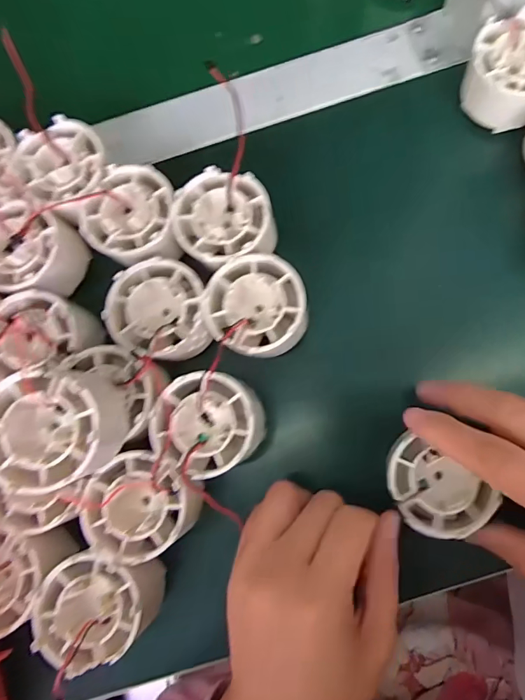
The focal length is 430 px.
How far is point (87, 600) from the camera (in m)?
0.20
